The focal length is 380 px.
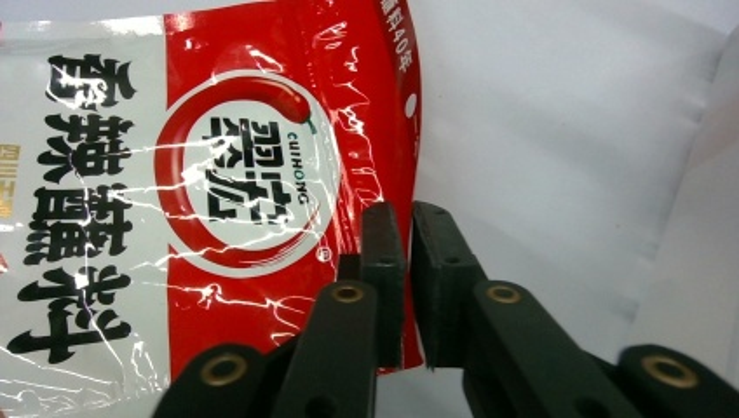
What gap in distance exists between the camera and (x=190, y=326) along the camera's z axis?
0.11 m

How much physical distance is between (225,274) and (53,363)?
0.155 ft

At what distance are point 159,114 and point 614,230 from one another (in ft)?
0.57

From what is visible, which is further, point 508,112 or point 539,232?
point 508,112

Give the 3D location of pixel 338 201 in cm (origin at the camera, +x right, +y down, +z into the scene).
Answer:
(-1.0, -0.2, 12.9)

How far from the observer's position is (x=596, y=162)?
0.15 metres

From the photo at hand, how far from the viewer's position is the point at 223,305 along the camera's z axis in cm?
11.3

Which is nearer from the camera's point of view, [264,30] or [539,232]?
[539,232]

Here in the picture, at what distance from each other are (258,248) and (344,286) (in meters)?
0.06

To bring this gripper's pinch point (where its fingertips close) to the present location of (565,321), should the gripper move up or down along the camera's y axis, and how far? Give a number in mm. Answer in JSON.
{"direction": "down", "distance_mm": 30}

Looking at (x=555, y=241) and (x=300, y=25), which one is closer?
(x=555, y=241)

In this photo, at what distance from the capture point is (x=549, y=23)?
180 mm

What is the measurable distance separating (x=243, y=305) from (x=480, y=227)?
0.08m

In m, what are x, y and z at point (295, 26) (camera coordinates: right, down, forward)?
(-0.031, -0.078, 0.161)

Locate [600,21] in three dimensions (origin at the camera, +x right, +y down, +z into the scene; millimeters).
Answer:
(113, -92, 184)

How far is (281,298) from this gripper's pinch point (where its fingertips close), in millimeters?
41

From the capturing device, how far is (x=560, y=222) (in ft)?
0.45

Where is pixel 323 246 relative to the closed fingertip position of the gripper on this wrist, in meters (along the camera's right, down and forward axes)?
(-0.023, 0.006, 0.010)

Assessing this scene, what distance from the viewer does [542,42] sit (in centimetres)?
17.5

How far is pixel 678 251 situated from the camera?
0.14 meters

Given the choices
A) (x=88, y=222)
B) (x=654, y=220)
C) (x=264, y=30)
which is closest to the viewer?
(x=88, y=222)

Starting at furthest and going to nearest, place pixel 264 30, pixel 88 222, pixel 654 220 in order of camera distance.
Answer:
pixel 264 30
pixel 654 220
pixel 88 222

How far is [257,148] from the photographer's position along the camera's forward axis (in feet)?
0.45

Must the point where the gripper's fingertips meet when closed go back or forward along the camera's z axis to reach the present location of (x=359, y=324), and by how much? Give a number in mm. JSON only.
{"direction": "back", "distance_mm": 51}

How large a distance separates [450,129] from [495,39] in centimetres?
5.8

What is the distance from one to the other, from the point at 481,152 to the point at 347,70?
0.204 feet

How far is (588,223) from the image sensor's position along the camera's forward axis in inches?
5.42
